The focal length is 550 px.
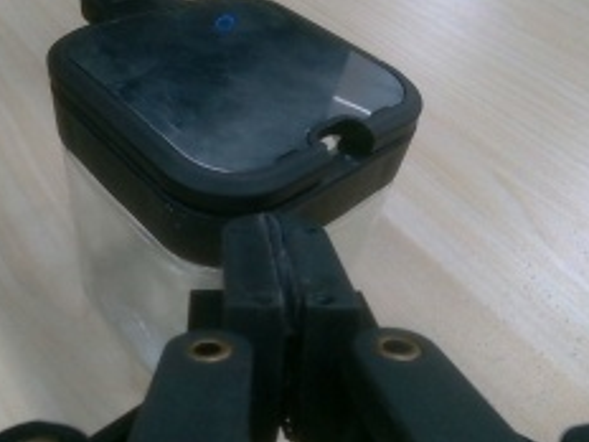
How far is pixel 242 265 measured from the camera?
0.08m

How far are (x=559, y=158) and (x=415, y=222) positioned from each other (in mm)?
104

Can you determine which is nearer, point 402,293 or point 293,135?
point 293,135

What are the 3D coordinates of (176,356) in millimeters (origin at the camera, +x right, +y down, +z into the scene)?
(-15, 17, 66)

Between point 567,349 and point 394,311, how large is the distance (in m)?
0.06

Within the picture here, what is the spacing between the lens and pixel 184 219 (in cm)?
10.6

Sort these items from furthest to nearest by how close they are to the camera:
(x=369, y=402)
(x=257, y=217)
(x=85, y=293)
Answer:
(x=85, y=293) → (x=257, y=217) → (x=369, y=402)

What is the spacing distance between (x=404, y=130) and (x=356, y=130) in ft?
0.05

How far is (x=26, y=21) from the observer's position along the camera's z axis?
0.29m

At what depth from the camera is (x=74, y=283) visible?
0.601ft

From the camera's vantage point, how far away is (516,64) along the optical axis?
36.0cm

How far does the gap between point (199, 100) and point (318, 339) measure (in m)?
0.06

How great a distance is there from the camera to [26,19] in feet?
0.95

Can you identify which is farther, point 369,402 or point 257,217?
point 257,217

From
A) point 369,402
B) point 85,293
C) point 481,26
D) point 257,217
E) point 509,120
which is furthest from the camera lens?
point 481,26

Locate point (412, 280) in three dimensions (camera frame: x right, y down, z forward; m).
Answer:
(0.044, 0.023, 0.217)

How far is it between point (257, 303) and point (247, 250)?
0.01 metres

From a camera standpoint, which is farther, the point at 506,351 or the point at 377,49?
the point at 377,49

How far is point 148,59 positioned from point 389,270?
0.13 meters

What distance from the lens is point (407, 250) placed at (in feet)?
0.75

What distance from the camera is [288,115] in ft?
0.39

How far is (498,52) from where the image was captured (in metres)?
0.37

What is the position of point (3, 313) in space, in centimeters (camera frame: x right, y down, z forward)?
(-9.5, 3.0, 16.9)
